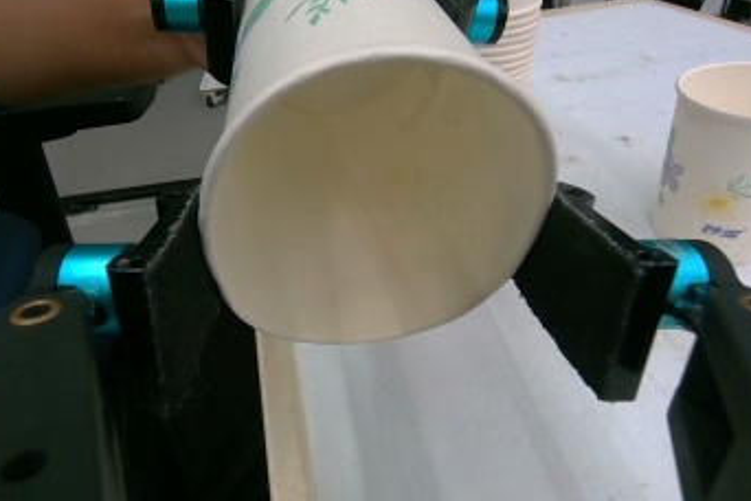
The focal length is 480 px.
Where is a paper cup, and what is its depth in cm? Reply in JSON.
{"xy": [378, 179], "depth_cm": 13.1}
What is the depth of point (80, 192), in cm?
147.0
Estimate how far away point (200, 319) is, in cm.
8.8
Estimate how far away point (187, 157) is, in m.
1.599
